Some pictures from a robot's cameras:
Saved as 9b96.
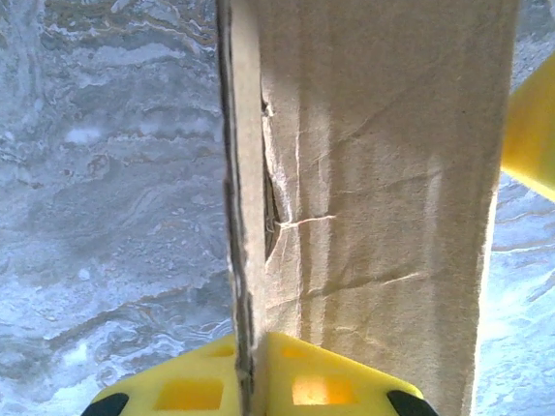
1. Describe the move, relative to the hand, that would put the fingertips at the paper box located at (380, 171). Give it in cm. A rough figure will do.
right by 7; up by 0; forward by 13
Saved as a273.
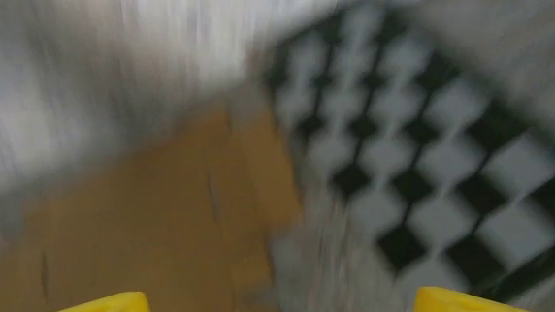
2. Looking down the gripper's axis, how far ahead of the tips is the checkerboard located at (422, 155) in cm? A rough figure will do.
25
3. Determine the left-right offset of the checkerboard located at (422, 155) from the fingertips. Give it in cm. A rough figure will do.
right by 13
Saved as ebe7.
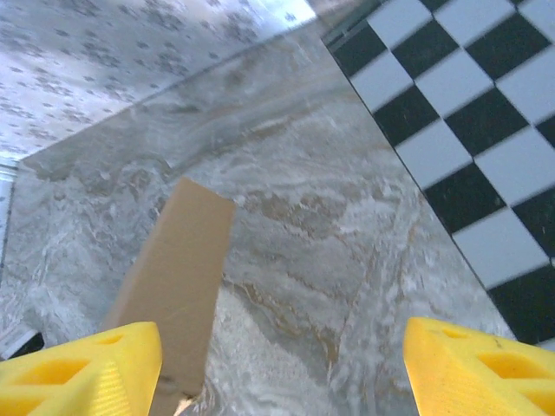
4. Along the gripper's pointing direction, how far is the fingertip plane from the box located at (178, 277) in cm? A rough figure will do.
10
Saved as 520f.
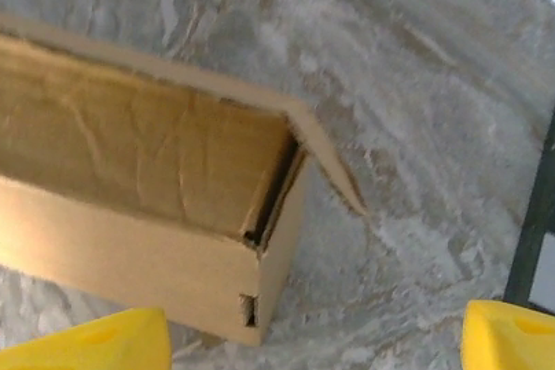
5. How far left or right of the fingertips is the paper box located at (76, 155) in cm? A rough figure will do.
left by 7
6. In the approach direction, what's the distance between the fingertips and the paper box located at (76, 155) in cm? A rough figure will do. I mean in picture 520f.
8
